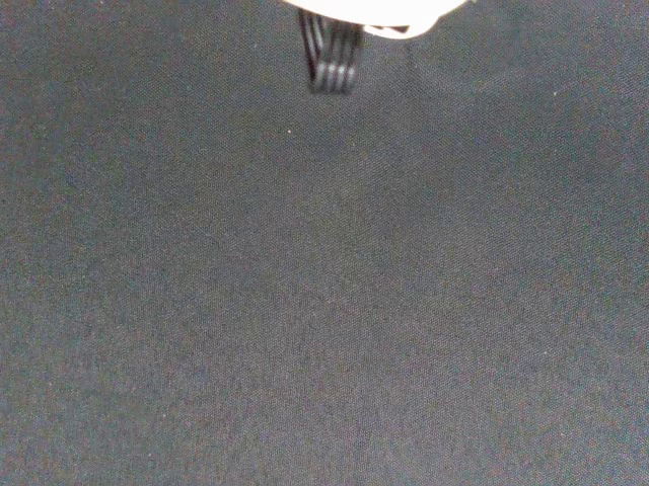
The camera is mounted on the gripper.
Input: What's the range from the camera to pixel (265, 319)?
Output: I'd estimate 22.3 centimetres.
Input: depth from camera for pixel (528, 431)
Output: 22.4 centimetres or so.
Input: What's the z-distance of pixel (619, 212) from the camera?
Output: It's 21.6 centimetres away.
